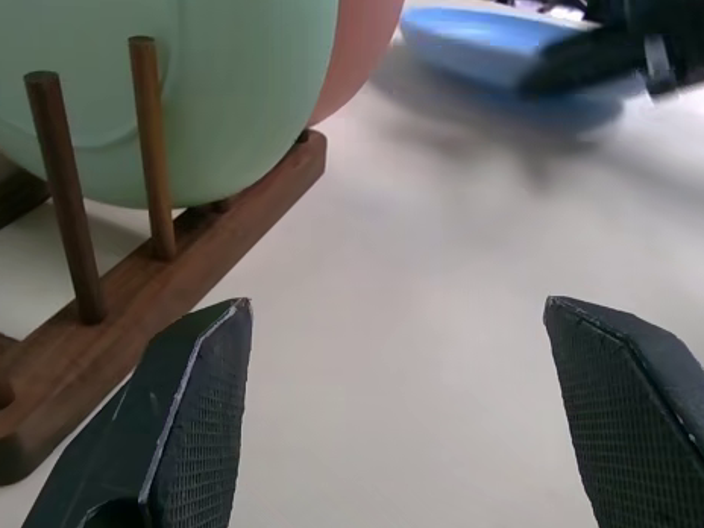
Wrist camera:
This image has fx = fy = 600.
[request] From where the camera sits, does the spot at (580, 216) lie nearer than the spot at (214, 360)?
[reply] no
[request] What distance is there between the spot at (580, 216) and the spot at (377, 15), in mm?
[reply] approximately 157 millimetres
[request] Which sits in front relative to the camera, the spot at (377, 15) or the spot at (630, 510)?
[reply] the spot at (630, 510)
